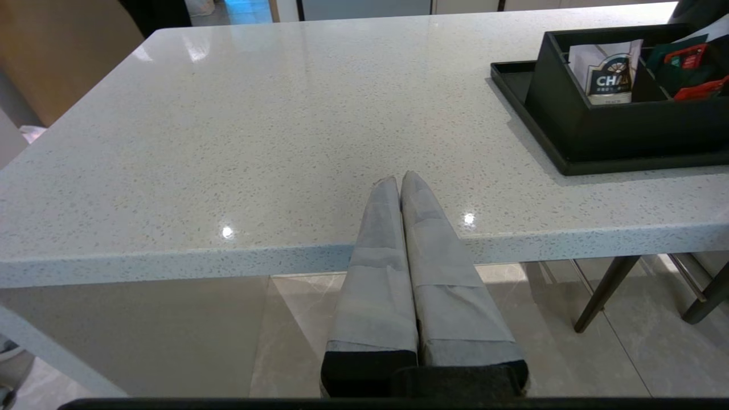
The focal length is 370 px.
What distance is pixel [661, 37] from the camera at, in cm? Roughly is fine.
42
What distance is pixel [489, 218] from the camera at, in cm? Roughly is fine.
33
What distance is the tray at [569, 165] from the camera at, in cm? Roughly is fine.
36
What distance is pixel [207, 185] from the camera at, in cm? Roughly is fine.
38
